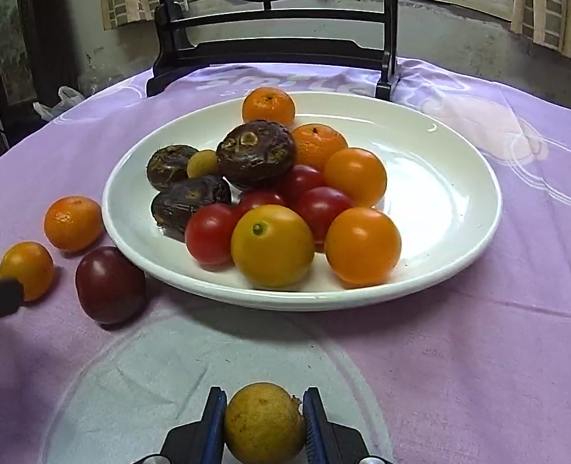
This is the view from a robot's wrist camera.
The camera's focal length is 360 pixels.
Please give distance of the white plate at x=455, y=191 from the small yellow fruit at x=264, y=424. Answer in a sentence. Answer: The vector from the white plate at x=455, y=191 to the small yellow fruit at x=264, y=424 has a length of 20.2cm.
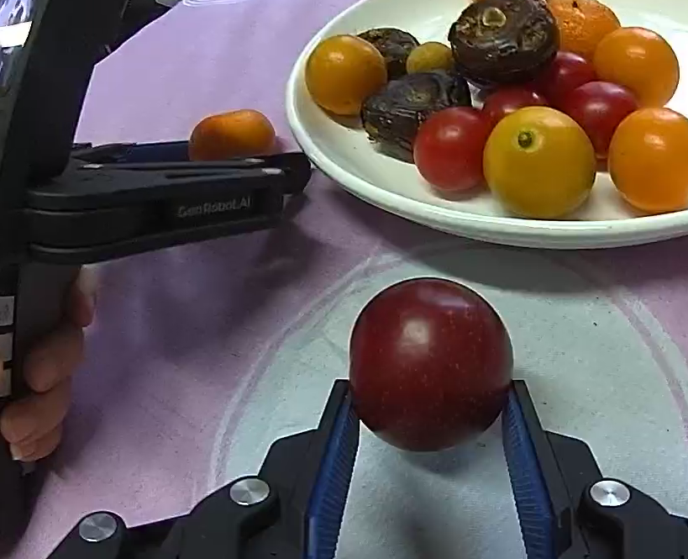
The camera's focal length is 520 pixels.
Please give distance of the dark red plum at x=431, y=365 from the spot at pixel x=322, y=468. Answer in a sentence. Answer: The vector from the dark red plum at x=431, y=365 to the spot at pixel x=322, y=468 has a length of 3.0cm.
